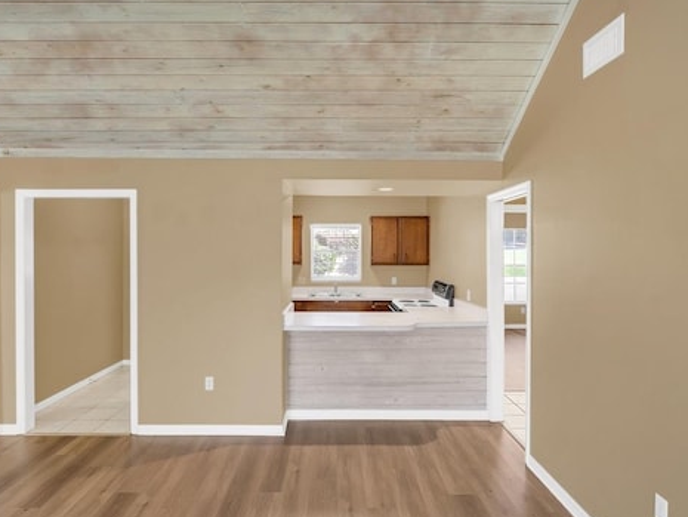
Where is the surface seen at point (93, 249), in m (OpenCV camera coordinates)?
(-3.00, -0.11, 5.48)

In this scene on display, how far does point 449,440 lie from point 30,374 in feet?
11.8

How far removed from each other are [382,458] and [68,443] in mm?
2532

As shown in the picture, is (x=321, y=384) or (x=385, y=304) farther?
(x=385, y=304)

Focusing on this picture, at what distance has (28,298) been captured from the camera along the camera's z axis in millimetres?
3909

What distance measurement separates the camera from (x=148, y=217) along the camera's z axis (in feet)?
12.6

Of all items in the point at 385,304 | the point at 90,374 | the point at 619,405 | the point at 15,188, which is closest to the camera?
the point at 619,405

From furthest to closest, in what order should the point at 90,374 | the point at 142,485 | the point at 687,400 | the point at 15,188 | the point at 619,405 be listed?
the point at 90,374, the point at 15,188, the point at 142,485, the point at 619,405, the point at 687,400

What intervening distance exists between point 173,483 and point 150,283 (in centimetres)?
157

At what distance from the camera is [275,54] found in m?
2.94

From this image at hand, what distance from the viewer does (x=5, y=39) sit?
2827 mm

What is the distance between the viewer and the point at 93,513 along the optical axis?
109 inches

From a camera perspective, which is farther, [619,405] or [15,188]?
[15,188]

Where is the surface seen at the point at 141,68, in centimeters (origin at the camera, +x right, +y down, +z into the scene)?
(-135, -126, 303)

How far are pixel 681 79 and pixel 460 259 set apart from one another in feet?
12.1

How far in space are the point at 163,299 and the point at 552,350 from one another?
9.87ft

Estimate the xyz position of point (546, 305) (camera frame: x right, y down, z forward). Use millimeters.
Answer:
(1370, 318, 3158)

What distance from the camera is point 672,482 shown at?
2029 millimetres

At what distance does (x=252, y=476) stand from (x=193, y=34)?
2.92 m

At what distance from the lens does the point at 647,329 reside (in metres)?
2.17

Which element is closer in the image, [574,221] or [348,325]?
[574,221]

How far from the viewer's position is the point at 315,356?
427cm

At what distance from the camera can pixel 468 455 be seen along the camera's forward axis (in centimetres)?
358
